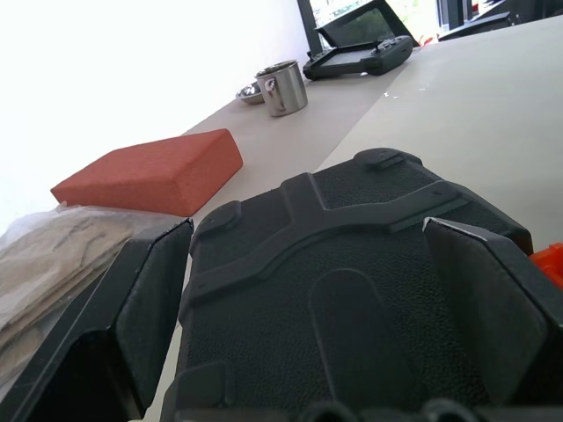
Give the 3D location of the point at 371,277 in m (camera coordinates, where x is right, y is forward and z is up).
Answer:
(0.030, 0.115, -0.021)

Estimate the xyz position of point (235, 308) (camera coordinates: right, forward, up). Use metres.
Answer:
(-0.017, 0.126, -0.035)

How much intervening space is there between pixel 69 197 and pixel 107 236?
152 mm

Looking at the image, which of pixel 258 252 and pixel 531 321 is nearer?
pixel 531 321

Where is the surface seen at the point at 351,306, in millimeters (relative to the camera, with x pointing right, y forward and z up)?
(21, 104, -28)

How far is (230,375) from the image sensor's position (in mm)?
102

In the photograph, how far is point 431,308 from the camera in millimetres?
96

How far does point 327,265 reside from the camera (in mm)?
128

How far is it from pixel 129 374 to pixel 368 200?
0.121m

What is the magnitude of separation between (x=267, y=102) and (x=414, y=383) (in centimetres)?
50.9

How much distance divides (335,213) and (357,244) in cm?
2.3

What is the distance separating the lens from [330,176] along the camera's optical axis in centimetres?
18.9

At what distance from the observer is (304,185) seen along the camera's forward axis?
0.602ft

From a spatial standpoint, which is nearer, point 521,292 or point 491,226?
point 521,292

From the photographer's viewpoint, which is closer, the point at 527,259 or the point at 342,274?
the point at 527,259

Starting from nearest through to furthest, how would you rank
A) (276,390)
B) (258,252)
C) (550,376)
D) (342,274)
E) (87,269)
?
(550,376) → (276,390) → (342,274) → (258,252) → (87,269)

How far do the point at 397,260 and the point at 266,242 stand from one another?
55 millimetres

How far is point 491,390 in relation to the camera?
73 mm

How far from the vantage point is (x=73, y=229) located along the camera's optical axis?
32.8 centimetres

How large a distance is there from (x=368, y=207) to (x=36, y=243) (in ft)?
1.096

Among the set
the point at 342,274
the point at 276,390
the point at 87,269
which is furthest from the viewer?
the point at 87,269

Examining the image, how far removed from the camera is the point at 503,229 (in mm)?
109

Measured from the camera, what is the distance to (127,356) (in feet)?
0.200
